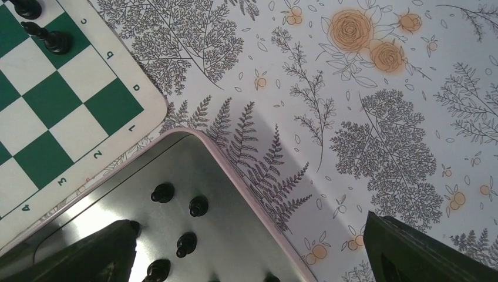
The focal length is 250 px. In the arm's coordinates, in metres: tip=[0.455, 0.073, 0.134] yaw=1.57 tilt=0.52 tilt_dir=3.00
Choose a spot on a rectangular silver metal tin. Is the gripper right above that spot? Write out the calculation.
Rectangular silver metal tin: pixel (218, 182)
Going straight down, the gripper lands at: (245, 194)
Offset right in the picture ≈ -0.023 m
Offset up in the picture ≈ 0.010 m
Picture right, in the arm's axes = (cos(yaw), sin(yaw)) = (cos(1.57), sin(1.57)) = (0.001, 1.000)
Picture up, in the arm's axes = (-sin(yaw), cos(yaw)) = (-1.000, 0.001)
Move = offset right × picture right + offset up × picture up = -0.023 × (0.001, 1.000) + 0.010 × (-1.000, 0.001) = (-0.010, -0.023) m
Target = tip + move = (0.455, 0.073) + (-0.010, -0.023) = (0.445, 0.050) m
Length of the move = √((-0.010)² + (-0.023)²) = 0.025 m
Lined up (within 0.02 m)? 0.025 ≥ 0.02, so no
